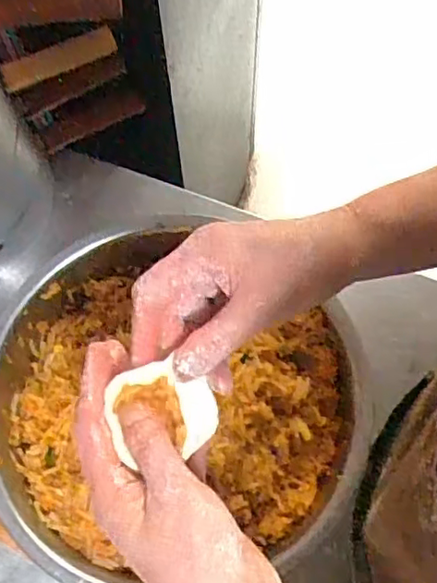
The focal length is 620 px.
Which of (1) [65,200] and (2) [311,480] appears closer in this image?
(2) [311,480]

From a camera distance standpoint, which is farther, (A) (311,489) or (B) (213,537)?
(A) (311,489)

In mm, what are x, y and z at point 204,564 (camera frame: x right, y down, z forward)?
(-6, 112, 249)

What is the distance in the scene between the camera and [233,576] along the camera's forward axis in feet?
0.81

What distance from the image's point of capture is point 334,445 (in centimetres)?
47.5

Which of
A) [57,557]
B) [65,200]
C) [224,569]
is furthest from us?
[65,200]

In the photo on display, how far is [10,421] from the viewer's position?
48.3cm

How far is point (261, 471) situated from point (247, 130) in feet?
3.43

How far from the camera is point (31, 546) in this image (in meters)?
0.43

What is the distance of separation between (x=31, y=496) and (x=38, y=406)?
7.1cm

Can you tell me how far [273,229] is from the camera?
302 millimetres

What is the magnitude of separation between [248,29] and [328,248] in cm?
83.2

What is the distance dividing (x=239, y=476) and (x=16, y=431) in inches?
7.20

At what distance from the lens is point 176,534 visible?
0.828ft

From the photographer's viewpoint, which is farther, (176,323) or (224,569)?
(176,323)

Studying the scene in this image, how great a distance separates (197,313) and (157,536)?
0.379 ft

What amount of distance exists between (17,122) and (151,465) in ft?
1.25

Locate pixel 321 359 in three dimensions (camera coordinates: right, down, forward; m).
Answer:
(0.082, 0.055, 0.493)

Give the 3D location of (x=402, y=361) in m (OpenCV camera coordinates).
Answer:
(0.171, 0.065, 0.574)

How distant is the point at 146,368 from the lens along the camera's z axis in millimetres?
296

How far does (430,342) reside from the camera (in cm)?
58.1

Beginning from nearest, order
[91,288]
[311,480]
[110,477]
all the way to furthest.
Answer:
[110,477], [311,480], [91,288]

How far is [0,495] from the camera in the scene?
0.44m
